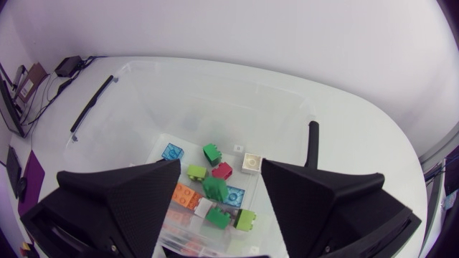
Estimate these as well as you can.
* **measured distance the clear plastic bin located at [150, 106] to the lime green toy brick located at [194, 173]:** 0.15 metres
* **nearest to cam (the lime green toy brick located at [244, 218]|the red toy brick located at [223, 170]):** The lime green toy brick
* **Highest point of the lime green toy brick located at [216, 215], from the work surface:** 0.07 metres
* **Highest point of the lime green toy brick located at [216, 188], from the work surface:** 0.05 metres
